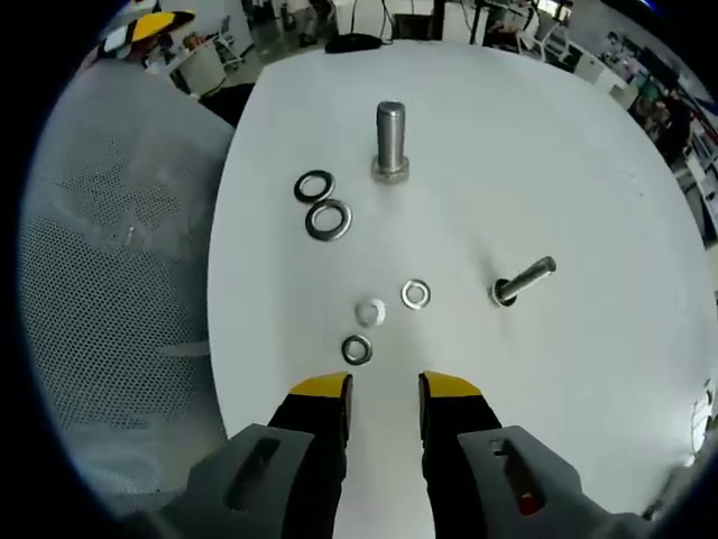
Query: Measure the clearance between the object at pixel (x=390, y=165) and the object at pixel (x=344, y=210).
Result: roughly 31 millimeters
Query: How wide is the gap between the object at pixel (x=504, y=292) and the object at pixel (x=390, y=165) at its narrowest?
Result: roughly 102 millimeters
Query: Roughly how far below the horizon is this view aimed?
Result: roughly 69°
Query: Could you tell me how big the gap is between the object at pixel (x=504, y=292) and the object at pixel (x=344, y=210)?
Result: roughly 109 millimeters
